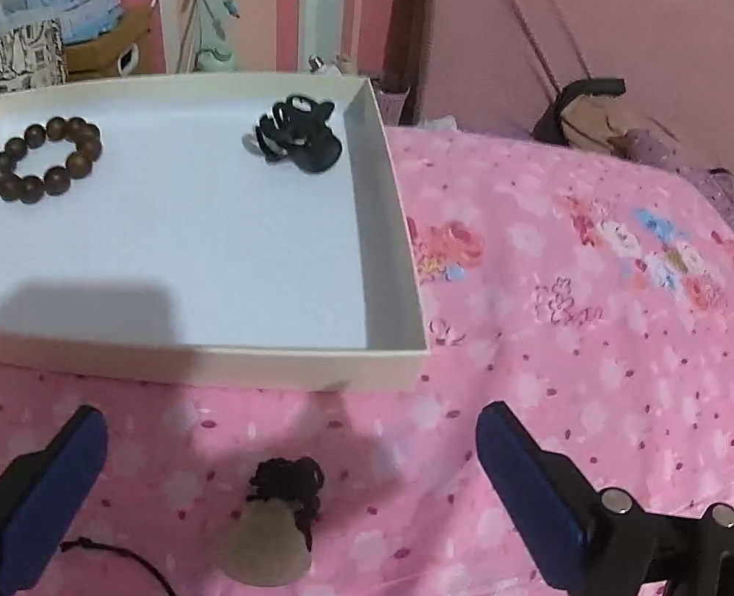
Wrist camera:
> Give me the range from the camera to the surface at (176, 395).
Roughly 18.0 cm from the viewpoint.
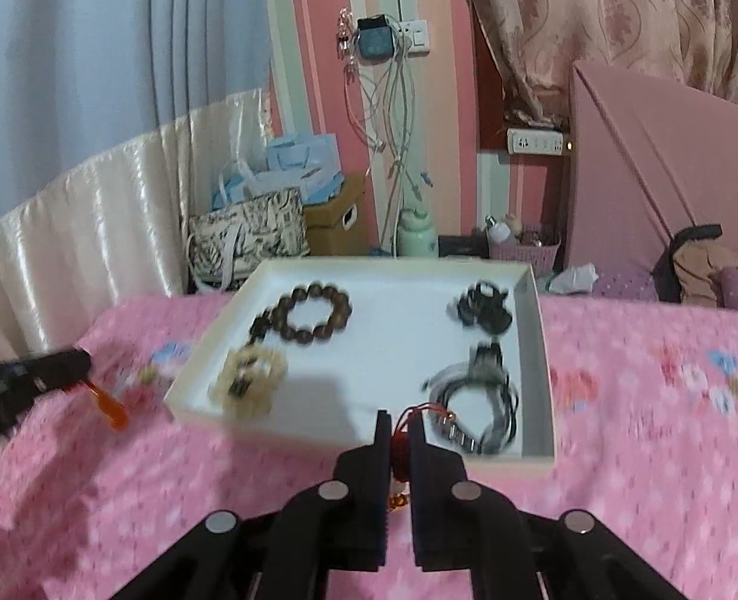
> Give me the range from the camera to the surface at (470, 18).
Roughly 66.9 cm from the viewpoint.
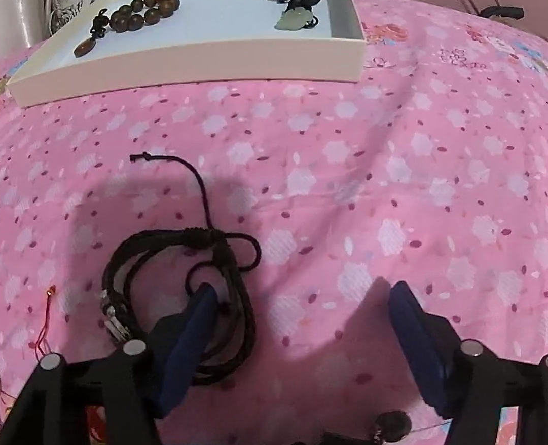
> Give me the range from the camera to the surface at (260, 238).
Roughly 13.9 cm from the viewpoint.
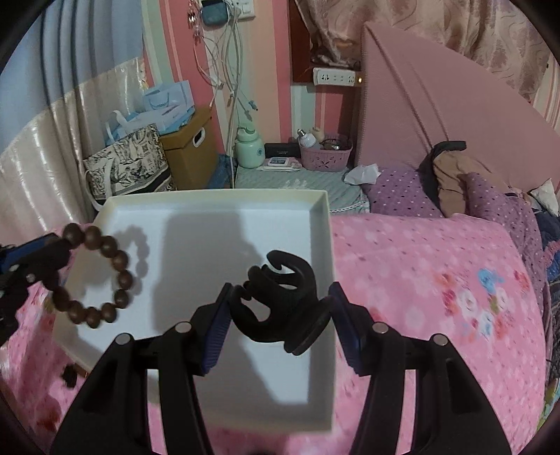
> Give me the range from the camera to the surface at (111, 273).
Roughly 21.9 cm from the viewpoint.
